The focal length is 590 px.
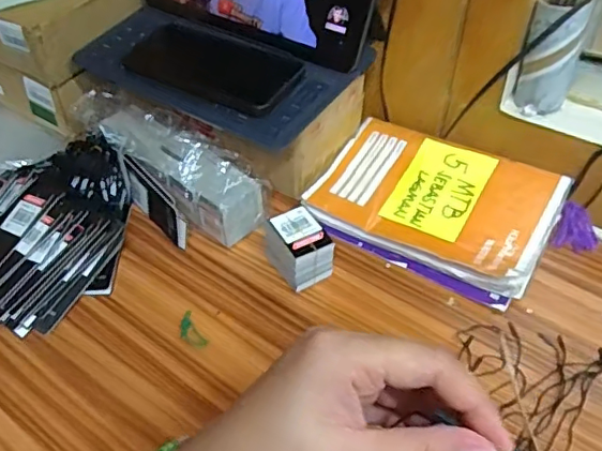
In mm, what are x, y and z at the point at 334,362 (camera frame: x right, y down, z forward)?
(11, 51, 228)

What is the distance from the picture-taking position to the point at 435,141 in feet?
2.045

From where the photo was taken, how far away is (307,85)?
1.805 feet

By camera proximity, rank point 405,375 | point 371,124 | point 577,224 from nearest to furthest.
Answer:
point 405,375, point 577,224, point 371,124

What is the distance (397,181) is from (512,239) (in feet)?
0.382

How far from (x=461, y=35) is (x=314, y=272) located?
25.3 centimetres

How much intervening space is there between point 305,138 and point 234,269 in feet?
0.453

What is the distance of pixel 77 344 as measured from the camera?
49.9cm

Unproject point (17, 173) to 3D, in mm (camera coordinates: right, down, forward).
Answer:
(-287, -53, 566)

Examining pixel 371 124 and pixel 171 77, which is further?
pixel 371 124

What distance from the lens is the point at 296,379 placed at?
0.231 meters

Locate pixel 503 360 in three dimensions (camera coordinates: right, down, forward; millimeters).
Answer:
(154, 104, 489)

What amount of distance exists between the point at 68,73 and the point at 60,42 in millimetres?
38

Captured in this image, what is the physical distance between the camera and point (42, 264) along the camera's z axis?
50.3 centimetres

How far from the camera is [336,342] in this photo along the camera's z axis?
23.1 cm

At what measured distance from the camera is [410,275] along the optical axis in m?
0.544

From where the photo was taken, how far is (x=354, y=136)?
0.639m

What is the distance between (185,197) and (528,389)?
0.326m

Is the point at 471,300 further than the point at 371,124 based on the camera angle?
No

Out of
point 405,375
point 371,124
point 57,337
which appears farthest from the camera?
point 371,124

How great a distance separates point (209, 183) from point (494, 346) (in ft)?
0.899

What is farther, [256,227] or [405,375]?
[256,227]

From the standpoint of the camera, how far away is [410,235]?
56.1cm
